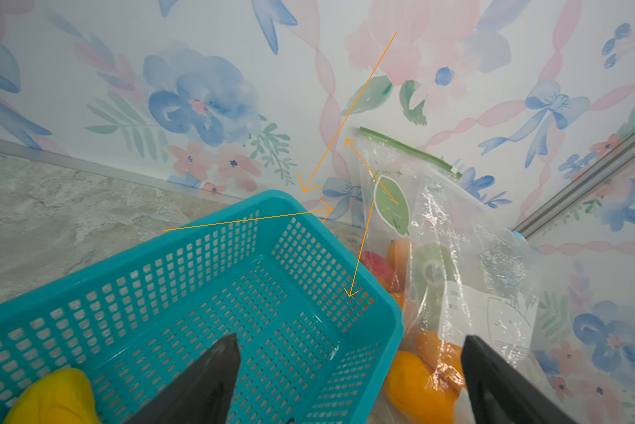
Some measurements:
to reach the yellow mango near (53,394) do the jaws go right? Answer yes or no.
no
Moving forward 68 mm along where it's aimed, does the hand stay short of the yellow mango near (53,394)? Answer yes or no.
no
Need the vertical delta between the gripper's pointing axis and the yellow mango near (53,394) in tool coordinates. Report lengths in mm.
down 134 mm
